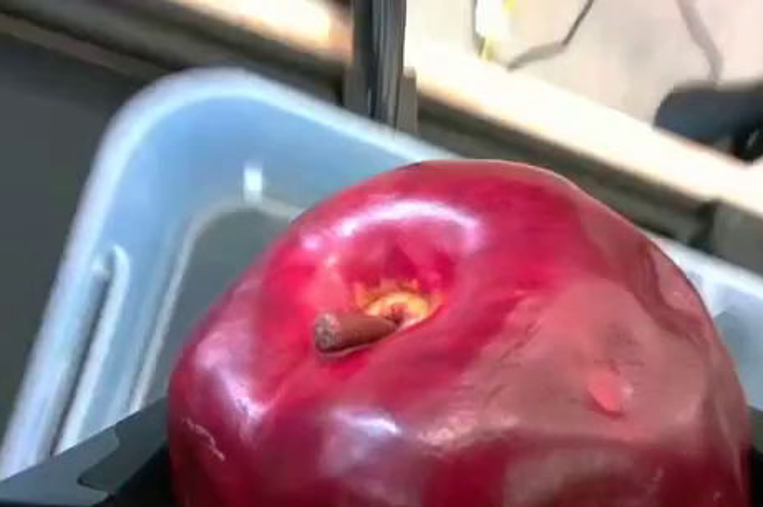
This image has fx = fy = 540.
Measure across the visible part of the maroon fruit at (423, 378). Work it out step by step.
Physical size ≈ 7.5 cm
Opposite edges: (171, 378), (737, 378)
Size in the image = 737 − 171 = 566 px
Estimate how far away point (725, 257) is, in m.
0.216
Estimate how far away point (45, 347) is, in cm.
15.9
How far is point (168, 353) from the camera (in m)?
0.166
